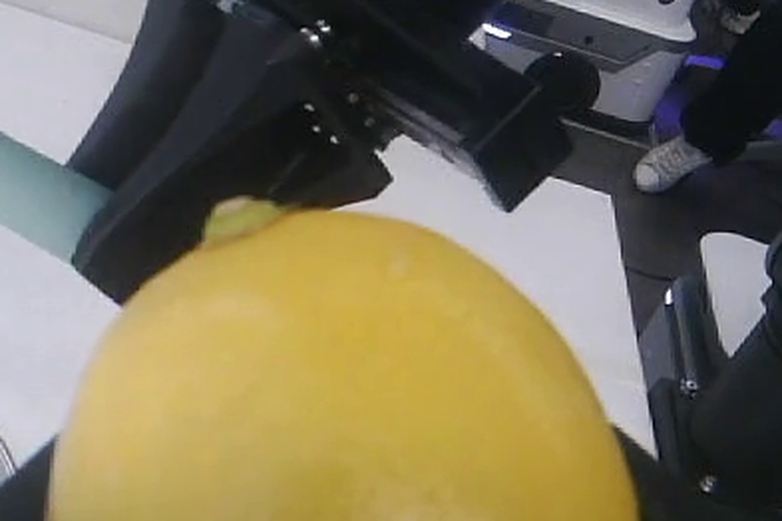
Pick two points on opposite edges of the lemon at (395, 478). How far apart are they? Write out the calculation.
True size ≈ 5.1 cm
Opposite edges: (54, 478), (627, 478)
Size in the image = 627 − 54 = 573 px
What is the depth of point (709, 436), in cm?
52.1
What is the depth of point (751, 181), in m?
2.214
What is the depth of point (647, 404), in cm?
58.5
